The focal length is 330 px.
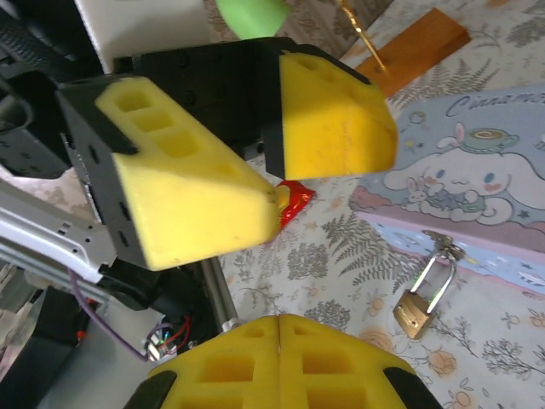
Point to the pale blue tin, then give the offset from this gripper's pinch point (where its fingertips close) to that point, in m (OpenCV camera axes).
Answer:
[485,183], offset (0.138, -0.049, 0.124)

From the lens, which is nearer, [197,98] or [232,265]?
[197,98]

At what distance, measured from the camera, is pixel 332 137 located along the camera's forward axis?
0.433 feet

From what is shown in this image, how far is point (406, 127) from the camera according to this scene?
302 millimetres

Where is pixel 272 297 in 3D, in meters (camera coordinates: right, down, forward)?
(-0.004, 0.114, 0.407)

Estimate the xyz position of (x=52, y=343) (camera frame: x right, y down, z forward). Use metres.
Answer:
(-0.468, 0.293, 0.690)

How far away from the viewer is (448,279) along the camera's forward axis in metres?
0.252

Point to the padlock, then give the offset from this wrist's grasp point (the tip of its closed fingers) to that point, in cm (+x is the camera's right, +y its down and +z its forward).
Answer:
(416, 312), offset (10.9, 4.8, 16.2)

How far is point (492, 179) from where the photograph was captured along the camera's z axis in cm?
21.6

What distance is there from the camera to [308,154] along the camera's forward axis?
0.480ft

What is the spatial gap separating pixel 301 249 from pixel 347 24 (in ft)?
1.914

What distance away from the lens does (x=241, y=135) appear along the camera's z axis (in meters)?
0.164

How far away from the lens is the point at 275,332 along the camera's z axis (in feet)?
0.256

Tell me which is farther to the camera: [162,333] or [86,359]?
[86,359]

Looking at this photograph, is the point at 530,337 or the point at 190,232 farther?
the point at 530,337

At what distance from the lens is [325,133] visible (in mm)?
133

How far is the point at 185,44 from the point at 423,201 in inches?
7.54

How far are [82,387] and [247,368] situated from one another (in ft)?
2.385

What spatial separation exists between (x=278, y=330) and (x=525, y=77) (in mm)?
399
